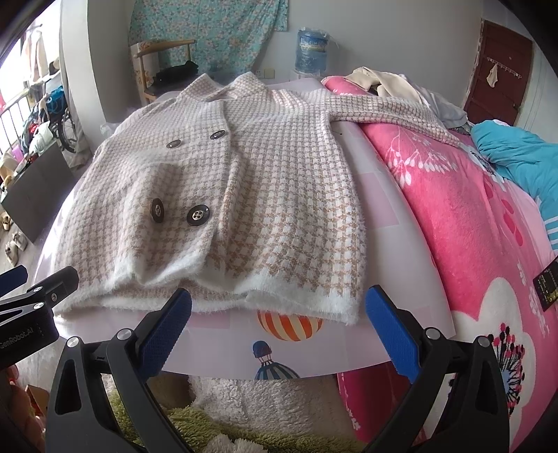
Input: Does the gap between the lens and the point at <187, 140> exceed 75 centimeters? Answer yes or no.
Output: no
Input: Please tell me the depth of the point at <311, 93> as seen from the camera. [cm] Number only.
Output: 44.6
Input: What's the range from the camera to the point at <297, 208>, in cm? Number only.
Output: 23.6
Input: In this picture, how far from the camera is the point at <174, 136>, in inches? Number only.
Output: 12.6
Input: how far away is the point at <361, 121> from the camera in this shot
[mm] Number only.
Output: 378
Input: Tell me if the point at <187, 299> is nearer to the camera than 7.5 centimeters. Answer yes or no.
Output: no
